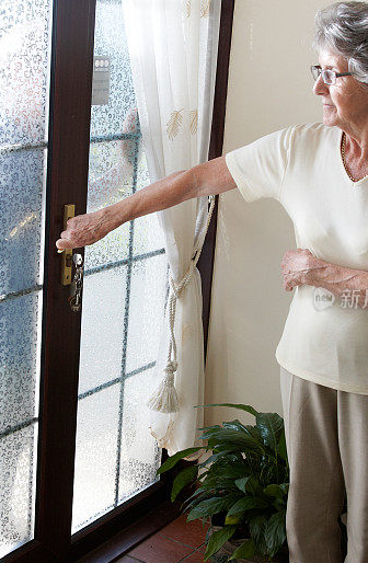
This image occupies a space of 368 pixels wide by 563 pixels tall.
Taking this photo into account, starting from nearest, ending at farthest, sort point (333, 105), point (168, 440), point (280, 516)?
1. point (333, 105)
2. point (280, 516)
3. point (168, 440)

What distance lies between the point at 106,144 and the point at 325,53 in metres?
0.81

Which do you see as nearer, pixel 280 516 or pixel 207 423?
pixel 280 516

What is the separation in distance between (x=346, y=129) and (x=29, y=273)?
93cm

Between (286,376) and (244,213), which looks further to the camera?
(244,213)

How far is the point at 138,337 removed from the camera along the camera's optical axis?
3.07 metres

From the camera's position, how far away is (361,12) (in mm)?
2062

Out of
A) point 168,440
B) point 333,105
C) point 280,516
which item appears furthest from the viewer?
point 168,440

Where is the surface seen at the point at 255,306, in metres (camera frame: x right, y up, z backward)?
(0.25, -0.09, -3.16)

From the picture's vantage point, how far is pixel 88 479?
9.73 ft

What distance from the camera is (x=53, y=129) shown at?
245 cm

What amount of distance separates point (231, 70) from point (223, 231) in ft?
1.78

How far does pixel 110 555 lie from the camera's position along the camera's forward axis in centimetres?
299

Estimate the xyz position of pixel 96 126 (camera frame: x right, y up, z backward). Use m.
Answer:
(-0.25, 0.45, -2.66)

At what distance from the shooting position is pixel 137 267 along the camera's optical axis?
300cm

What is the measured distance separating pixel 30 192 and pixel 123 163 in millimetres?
443

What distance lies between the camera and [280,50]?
2.96m

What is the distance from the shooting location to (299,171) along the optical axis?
7.54 ft

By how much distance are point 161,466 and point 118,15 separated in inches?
56.5

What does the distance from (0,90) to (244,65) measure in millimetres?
1037

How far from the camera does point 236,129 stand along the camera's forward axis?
3.10 metres

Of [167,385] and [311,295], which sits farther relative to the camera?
[167,385]

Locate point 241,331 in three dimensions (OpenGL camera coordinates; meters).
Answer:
(0.20, -0.18, -3.22)
